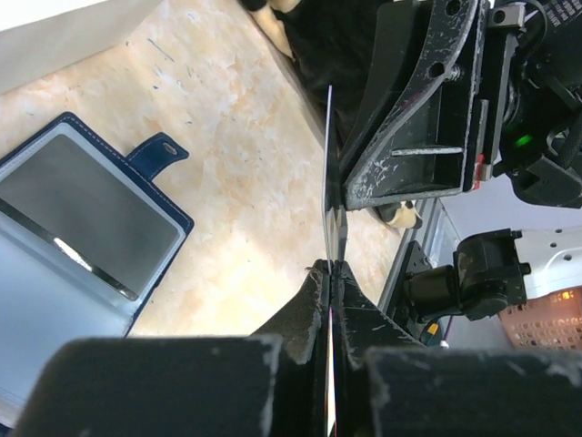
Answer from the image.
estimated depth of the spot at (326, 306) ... 10 centimetres
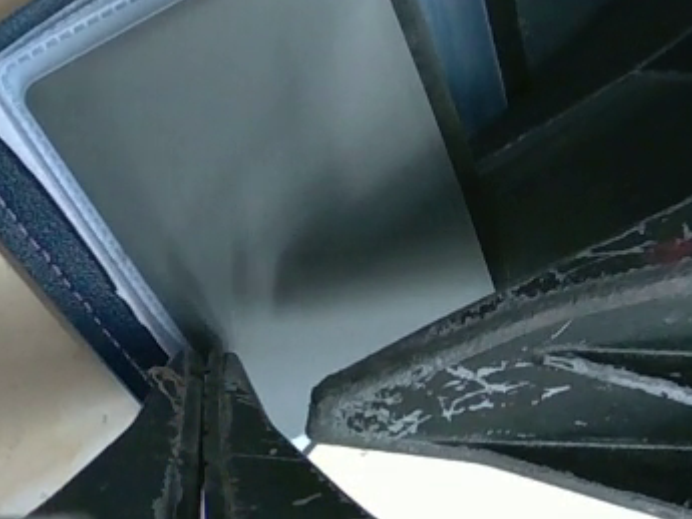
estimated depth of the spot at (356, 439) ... 13 centimetres
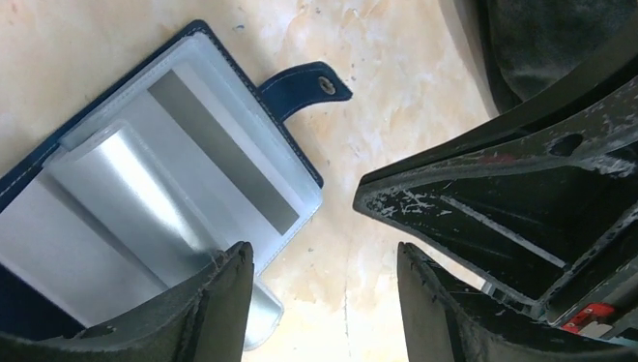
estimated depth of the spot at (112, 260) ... 13 centimetres
